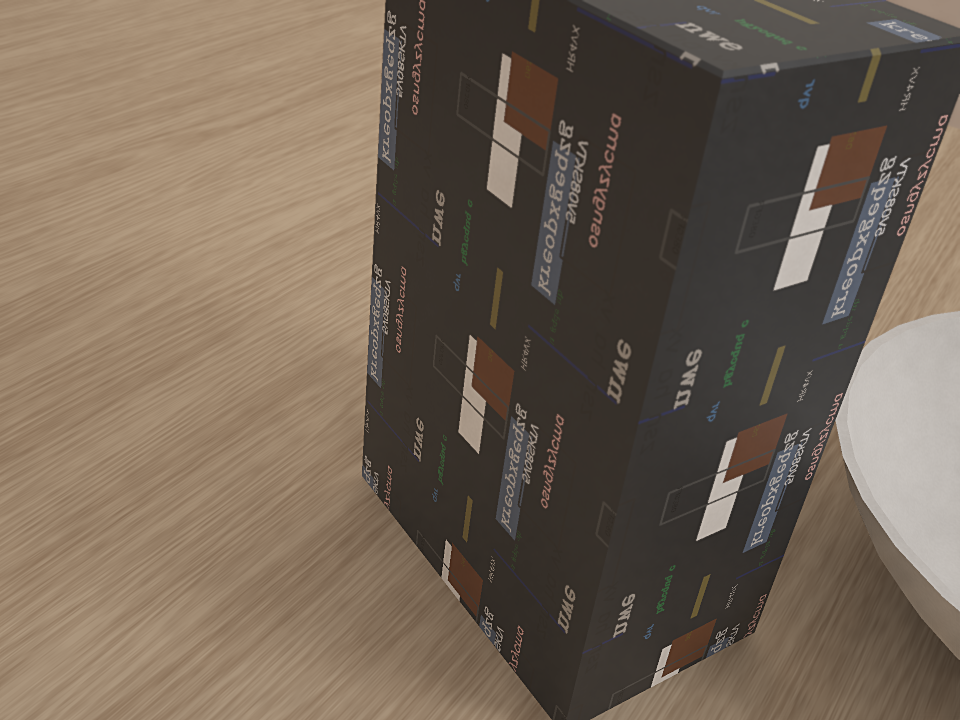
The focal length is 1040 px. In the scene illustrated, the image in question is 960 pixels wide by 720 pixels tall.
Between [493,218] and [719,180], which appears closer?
[719,180]

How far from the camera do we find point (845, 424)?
0.872ft

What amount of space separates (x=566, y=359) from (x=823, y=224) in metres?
0.052

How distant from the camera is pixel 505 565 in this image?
239mm

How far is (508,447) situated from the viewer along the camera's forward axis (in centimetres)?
22.5

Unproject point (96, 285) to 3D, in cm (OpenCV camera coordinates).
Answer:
(-13.6, -2.6, 36.8)

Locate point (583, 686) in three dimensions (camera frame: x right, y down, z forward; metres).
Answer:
(0.023, 0.072, 0.228)

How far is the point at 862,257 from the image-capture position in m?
0.196

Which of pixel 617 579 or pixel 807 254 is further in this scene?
pixel 617 579

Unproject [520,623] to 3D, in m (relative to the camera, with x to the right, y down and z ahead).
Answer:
(0.009, 0.061, 0.240)

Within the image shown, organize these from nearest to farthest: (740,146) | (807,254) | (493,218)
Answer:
(740,146) → (807,254) → (493,218)

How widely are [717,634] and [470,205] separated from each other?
0.402ft

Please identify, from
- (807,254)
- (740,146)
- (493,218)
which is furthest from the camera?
(493,218)

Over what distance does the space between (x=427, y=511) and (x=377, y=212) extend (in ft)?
0.254

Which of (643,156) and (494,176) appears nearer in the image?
(643,156)

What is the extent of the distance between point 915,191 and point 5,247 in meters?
0.319

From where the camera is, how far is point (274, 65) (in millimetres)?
563

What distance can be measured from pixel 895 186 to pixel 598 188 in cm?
5.7

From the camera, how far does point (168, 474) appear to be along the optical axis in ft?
0.961

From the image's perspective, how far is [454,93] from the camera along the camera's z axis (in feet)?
0.683

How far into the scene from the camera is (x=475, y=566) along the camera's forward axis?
25.2cm

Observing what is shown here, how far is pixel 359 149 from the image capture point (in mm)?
485

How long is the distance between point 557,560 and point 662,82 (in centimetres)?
10.5
